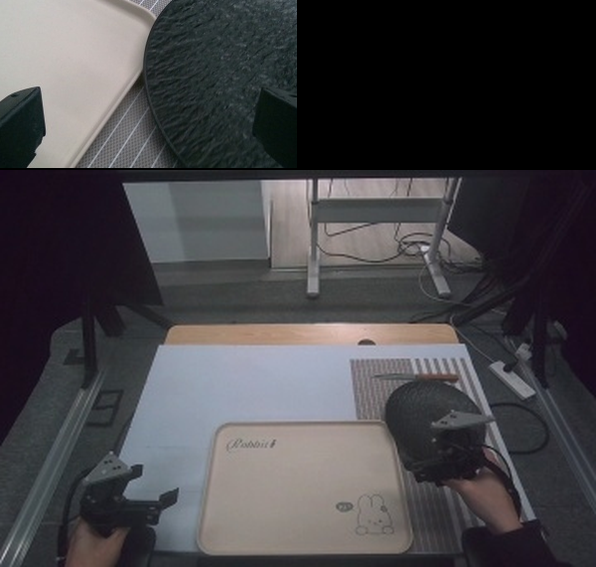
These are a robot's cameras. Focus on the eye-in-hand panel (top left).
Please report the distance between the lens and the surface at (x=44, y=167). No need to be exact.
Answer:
That's 6 inches.
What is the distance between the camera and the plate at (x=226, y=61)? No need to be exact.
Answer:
It's 7 inches away.
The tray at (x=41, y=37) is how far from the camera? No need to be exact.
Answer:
8 inches from the camera.
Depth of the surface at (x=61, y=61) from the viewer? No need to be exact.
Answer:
7 inches or so.
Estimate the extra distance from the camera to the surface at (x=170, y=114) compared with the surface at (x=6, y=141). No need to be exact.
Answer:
By about 4 inches.
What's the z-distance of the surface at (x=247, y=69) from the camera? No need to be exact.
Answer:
It's roughly 7 inches from the lens.
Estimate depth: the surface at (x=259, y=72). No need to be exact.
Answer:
The camera is 7 inches from the surface at (x=259, y=72).
